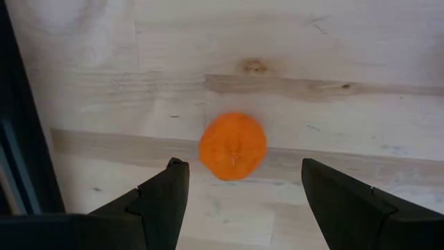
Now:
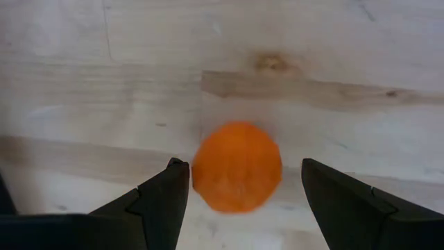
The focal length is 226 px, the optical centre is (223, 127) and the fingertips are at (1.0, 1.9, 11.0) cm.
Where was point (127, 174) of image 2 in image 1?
[148, 158]
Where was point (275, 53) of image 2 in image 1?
[257, 58]
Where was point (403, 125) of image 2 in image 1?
[358, 110]
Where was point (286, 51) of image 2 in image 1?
[264, 57]
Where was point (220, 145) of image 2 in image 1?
[219, 131]
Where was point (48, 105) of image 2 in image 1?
[92, 104]
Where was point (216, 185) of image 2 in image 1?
[217, 165]
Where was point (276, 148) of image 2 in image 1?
[263, 132]
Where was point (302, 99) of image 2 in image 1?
[280, 93]
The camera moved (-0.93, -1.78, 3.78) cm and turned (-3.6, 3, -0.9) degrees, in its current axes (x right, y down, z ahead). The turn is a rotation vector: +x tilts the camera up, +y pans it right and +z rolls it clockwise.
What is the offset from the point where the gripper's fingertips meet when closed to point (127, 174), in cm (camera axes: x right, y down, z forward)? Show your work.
Same point in image 1: (148, 158)
Lens distortion: small
Without the rotation = (148, 158) rotated by (3.6, -3, 0.9) degrees = (135, 143)
Parallax in y = 143 - 174 = -31 px
Pixels from centre = 143 - 127 = 16 px
Depth = (focal length · move down - pixels from centre · move ahead) / parallax = (226 · (-1.78) - 16 · 3.78) / (-31) = (-402.28 - 60.48) / (-31) = -462.76 / (-31) = 14.9 cm
Right of the camera = (x - centre x) · depth / focal length = (127 - 223) · 14.9 / 226 = -6.3 cm
Down from the camera = (y - centre y) · depth / focal length = (174 - 127) · 14.9 / 226 = 3.1 cm
Offset = (right, down, depth) - fingertips = (-6.3, 3.1, 14.9) - (1.0, 1.9, 11.0) = (-7.3, 1.2, 3.9) cm
If I closed now, would that point be between the fingertips? no
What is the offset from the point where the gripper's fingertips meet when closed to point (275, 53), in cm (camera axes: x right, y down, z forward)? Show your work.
Same point in image 1: (257, 58)
Lens distortion: small
Without the rotation = (257, 58) rotated by (3.6, -3, 0.9) degrees = (247, 43)
Parallax in x = 247 - 275 = -28 px
Pixels from centre = 247 - 223 = 24 px
Depth = (focal length · move right - pixels from centre · move ahead) / parallax = (226 · (-0.93) - 24 · 3.78) / (-28) = (-210.18 - 90.72) / (-28) = -300.9 / (-28) = 10.7 cm
Right of the camera = (x - centre x) · depth / focal length = (275 - 223) · 10.7 / 226 = 2.5 cm
Down from the camera = (y - centre y) · depth / focal length = (53 - 127) · 10.7 / 226 = -3.5 cm
Offset = (right, down, depth) - fingertips = (2.5, -3.5, 10.7) - (1.0, 1.9, 11.0) = (1.5, -5.4, -0.3) cm
If I closed now, would that point be between the fingertips? no
